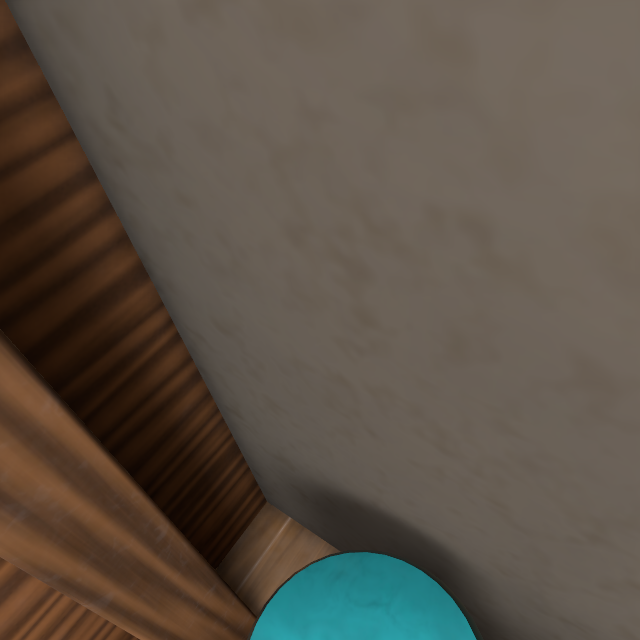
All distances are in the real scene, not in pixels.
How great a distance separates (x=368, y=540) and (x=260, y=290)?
2.282 feet

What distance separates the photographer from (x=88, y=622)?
102.0 cm

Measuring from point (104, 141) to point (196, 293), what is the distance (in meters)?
0.233

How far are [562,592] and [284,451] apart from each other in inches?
20.29

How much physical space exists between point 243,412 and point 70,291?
0.411m

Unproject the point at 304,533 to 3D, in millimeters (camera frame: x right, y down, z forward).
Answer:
(-39, 540, 1379)

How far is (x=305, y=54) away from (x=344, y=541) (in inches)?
43.70

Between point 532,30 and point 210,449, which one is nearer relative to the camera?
point 532,30

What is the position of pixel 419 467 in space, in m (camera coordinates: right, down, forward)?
(0.132, 0.196, 0.724)

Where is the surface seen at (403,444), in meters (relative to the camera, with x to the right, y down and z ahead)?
(0.108, 0.161, 0.705)

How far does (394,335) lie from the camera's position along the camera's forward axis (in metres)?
0.545

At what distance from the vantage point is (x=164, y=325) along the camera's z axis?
90.2cm

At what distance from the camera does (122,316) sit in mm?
823

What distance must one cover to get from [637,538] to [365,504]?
50.5 cm

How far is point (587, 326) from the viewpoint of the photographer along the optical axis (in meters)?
0.389

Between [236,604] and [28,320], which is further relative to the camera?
[236,604]

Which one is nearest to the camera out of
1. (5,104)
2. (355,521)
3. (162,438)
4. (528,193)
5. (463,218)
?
(528,193)

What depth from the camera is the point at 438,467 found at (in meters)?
0.690

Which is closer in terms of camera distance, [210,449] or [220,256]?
[220,256]

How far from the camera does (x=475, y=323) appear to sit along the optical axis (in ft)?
1.506

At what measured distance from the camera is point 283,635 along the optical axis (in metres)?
0.781

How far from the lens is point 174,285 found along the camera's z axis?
2.630ft

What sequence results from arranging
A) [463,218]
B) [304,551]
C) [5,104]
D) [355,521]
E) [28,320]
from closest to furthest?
[463,218], [5,104], [28,320], [355,521], [304,551]
